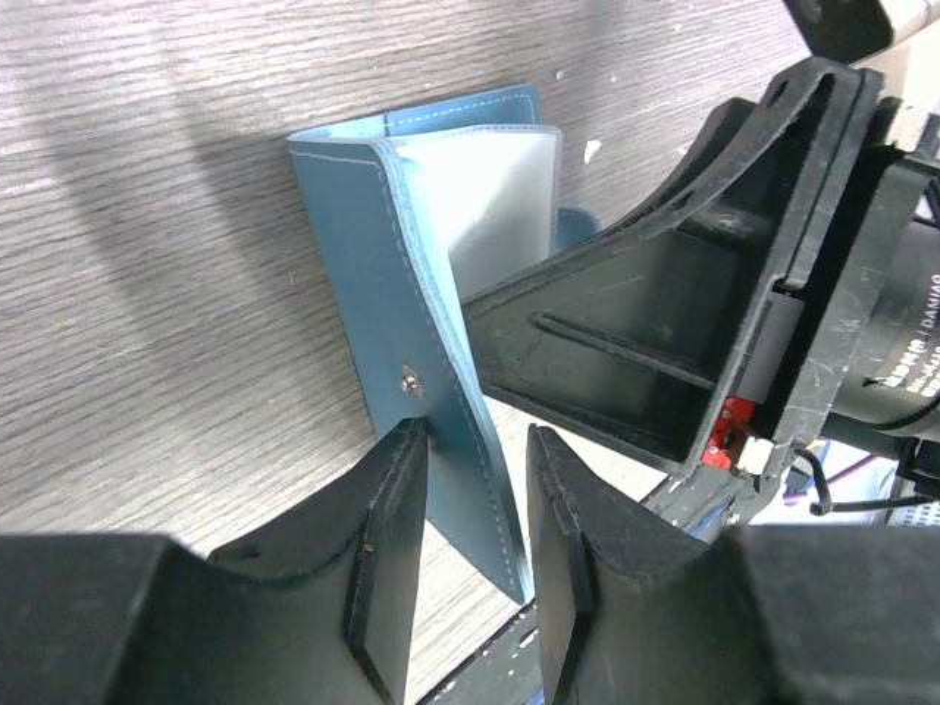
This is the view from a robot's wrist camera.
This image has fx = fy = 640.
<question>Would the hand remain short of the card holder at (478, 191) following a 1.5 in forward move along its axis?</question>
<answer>yes</answer>
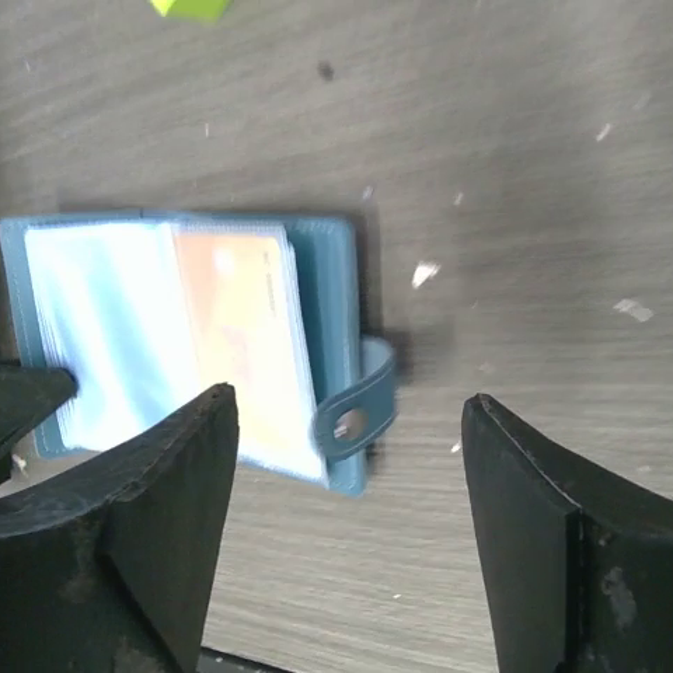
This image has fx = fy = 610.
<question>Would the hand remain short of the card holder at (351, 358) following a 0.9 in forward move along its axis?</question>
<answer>yes</answer>
